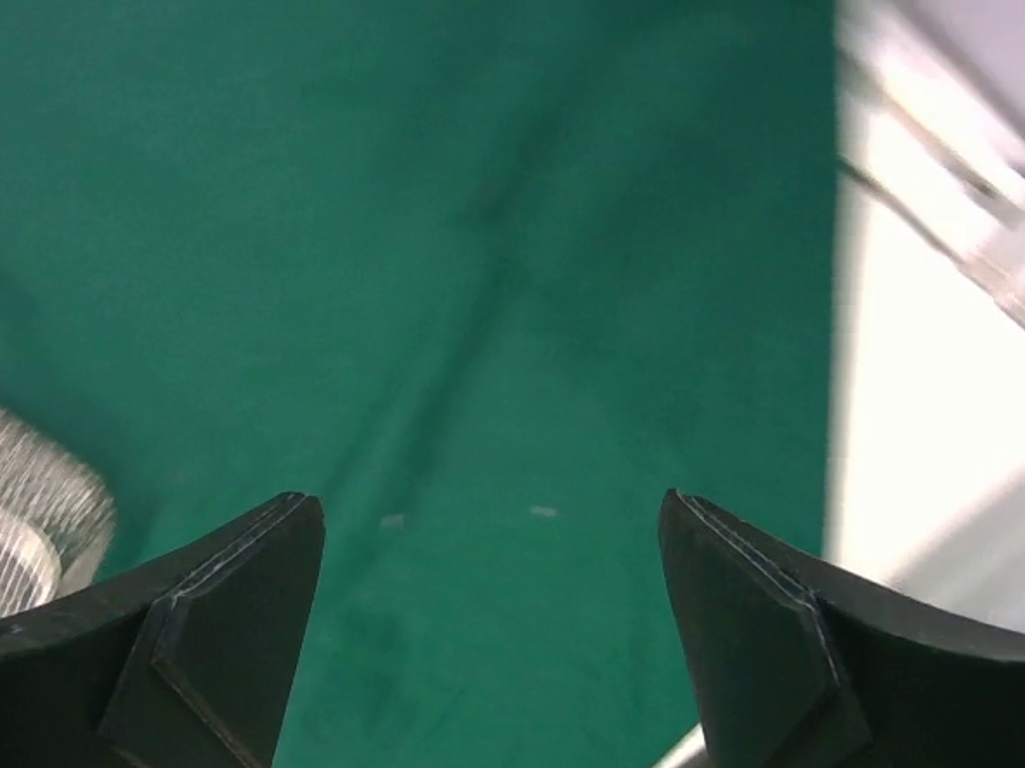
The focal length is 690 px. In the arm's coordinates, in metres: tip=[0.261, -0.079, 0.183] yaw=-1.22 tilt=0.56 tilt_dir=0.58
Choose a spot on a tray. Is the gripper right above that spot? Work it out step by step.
Tray: at (9, 522)
Spot straight below the gripper: (537, 330)
Gap right in the image ~ -0.228 m
Gap up in the image ~ -0.079 m
Image right, in the arm's axes = (cos(yaw), sin(yaw)) = (cos(-1.22), sin(-1.22)) = (0.344, -0.939)
Image up, in the arm's axes = (-sin(yaw), cos(yaw)) = (0.939, 0.344)
Move = gap right * image right + gap up * image up = -0.228 * (0.344, -0.939) + (-0.079) * (0.939, 0.344) = (-0.153, 0.187) m
New position = tip + move = (0.261, -0.079) + (-0.153, 0.187) = (0.108, 0.108) m
Distance to move = sqrt((-0.153)**2 + 0.187**2) = 0.242 m
Lined up (within 0.02 m)? 0.242 >= 0.02, so no
